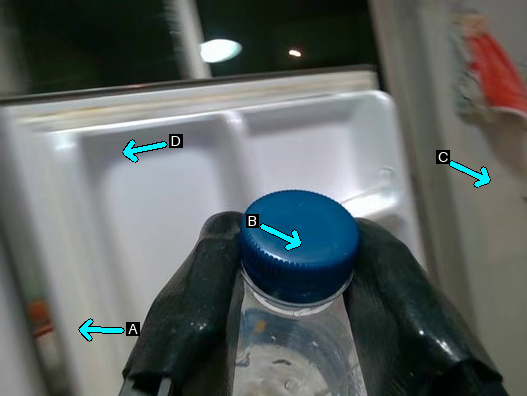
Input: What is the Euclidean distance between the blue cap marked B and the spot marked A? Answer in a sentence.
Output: distance from the blue cap marked B to the spot marked A is roughly 264 millimeters
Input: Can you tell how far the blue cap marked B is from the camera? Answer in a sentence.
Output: The camera sees the blue cap marked B at a depth of 73 millimeters.
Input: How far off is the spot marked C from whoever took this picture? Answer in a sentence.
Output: In camera coordinates, the spot marked C has a depth of 904 millimeters.
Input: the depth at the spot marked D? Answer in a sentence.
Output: Looking through the camera, the spot marked D is about 279 millimeters away.
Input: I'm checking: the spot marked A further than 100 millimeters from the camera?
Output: Yes.
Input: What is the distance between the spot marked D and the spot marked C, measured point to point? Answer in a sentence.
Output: The distance from the spot marked D to the spot marked C is 950 millimeters.
